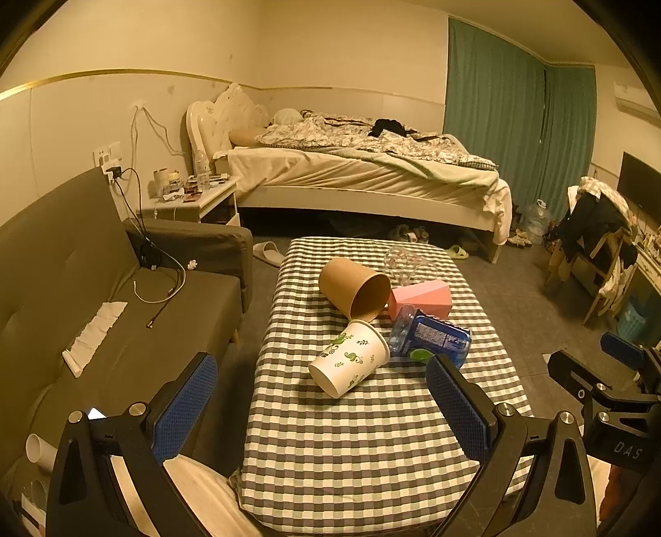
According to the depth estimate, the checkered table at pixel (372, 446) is 9.0 in from the camera.
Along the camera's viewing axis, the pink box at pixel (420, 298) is 14.7 in out.
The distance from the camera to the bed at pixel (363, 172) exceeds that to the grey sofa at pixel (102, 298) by 30.1 in.
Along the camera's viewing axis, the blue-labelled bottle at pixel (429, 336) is 11.7 in out.
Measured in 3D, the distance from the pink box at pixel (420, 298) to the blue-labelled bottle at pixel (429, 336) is 3.4 in.
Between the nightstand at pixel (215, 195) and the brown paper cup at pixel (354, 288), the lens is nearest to the brown paper cup.
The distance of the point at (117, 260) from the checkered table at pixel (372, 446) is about 38.4 in.
